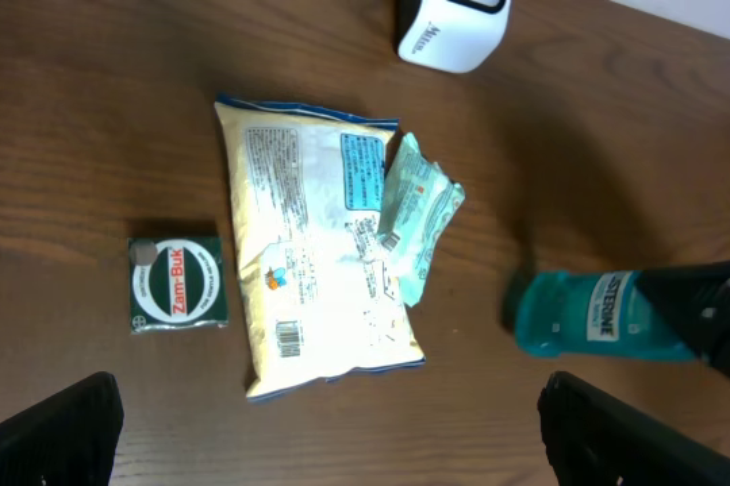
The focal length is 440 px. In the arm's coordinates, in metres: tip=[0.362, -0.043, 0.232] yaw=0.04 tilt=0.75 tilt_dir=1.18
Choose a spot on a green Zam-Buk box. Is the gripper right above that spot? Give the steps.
Green Zam-Buk box: pixel (177, 263)
Spot straight below the gripper: (203, 354)
Gap right in the image ~ -0.024 m
Gap up in the image ~ 0.060 m
Image right, in the arm's axes = (cos(yaw), sin(yaw)) = (cos(0.04), sin(0.04)) = (0.999, 0.040)
Image up, in the arm's axes = (-sin(yaw), cos(yaw)) = (-0.040, 0.999)
Move = gap right * image right + gap up * image up = -0.024 * (0.999, 0.040) + 0.060 * (-0.040, 0.999) = (-0.026, 0.059) m
Target = tip + move = (0.362, -0.043) + (-0.026, 0.059) = (0.336, 0.016) m
Distance to move = sqrt((-0.026)**2 + 0.059**2) = 0.064 m
Lined up (within 0.02 m)? 0.064 >= 0.02, so no
